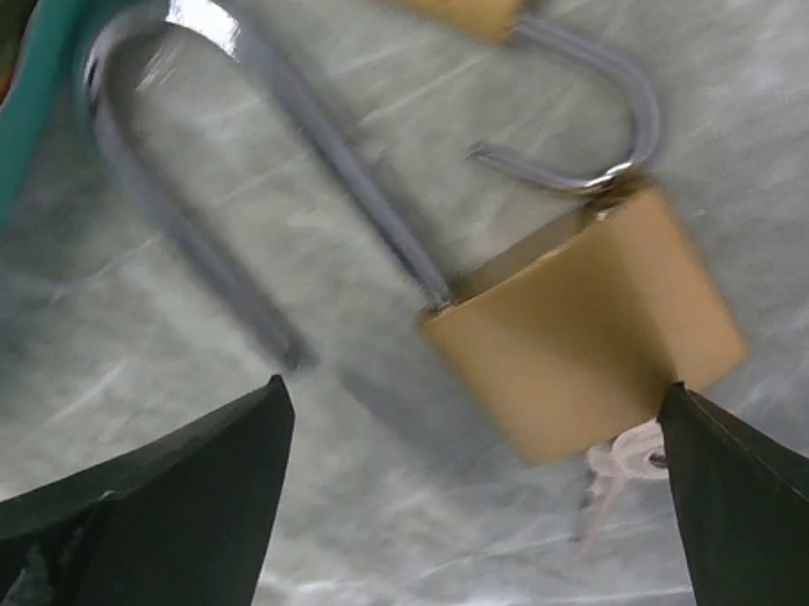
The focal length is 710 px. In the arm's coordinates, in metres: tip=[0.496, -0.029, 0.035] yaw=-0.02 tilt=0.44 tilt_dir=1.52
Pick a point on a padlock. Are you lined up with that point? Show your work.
Padlock: pixel (569, 334)
Spot straight below the gripper: (472, 393)
Offset right in the image ≈ 0.021 m
Offset up in the image ≈ 0.015 m
Image right, in the arm's axes = (cos(yaw), sin(yaw)) = (cos(-0.02), sin(-0.02)) = (1.000, -0.020)
Image up, in the arm's axes = (-sin(yaw), cos(yaw)) = (0.020, 1.000)
Move = offset right × image right + offset up × image up = 0.021 × (1.000, -0.020) + 0.015 × (0.020, 1.000) = (0.021, 0.015) m
Target = tip + move = (0.496, -0.029) + (0.021, 0.015) = (0.517, -0.014) m
Distance to move = √(0.021² + 0.015²) = 0.026 m
Lined up (within 0.02 m)? 0.026 ≥ 0.02, so no
